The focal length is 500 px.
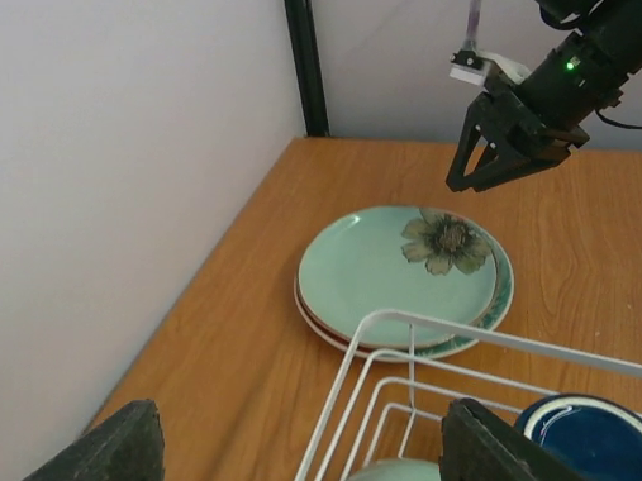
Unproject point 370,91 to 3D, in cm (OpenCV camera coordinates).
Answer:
(7.7, -23.5, 79.2)

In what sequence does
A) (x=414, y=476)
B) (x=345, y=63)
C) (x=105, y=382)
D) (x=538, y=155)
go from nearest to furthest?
(x=414, y=476), (x=538, y=155), (x=105, y=382), (x=345, y=63)

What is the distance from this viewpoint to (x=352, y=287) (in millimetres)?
514

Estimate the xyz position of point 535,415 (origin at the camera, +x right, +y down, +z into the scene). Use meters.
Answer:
(0.125, 0.102, 0.293)

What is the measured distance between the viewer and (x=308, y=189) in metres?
0.688

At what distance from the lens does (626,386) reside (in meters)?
0.414

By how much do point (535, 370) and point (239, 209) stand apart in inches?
16.09

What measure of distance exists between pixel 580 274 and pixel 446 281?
0.447 feet

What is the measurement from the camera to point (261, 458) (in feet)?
1.330

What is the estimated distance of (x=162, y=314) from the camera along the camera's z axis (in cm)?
54.6

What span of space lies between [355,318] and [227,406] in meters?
0.145

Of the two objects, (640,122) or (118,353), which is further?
(640,122)

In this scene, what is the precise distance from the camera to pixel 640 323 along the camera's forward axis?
45.7 cm

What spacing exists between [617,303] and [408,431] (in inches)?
9.48

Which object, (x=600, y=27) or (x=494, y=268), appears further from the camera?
(x=494, y=268)

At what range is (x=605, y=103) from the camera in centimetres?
39.2

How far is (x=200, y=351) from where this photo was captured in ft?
1.641

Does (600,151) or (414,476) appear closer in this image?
(414,476)

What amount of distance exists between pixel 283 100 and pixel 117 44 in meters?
0.338

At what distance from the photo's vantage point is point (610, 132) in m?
0.693

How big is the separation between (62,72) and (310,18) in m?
0.443

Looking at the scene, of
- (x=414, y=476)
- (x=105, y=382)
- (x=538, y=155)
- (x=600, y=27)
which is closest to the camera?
(x=414, y=476)

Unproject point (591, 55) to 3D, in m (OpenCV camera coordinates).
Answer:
(0.198, -0.136, 0.374)
